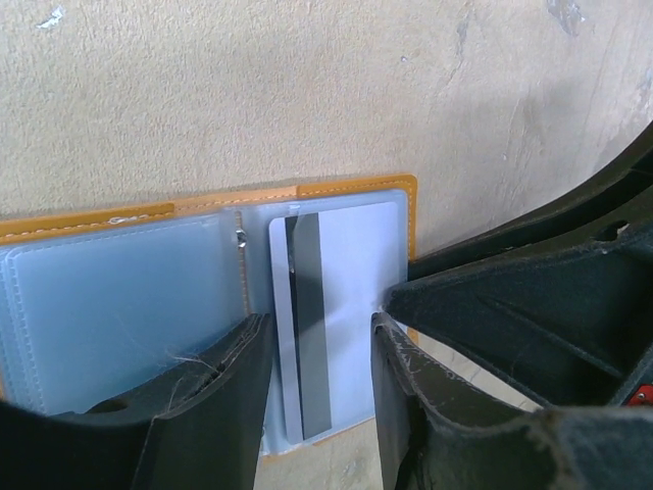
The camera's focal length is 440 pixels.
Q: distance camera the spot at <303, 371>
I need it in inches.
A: It's roughly 6.3 inches from the lens.
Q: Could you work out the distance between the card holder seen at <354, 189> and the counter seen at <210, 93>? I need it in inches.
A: 2.5 inches
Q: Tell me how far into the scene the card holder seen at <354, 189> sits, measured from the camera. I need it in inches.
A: I'd say 6.7 inches.
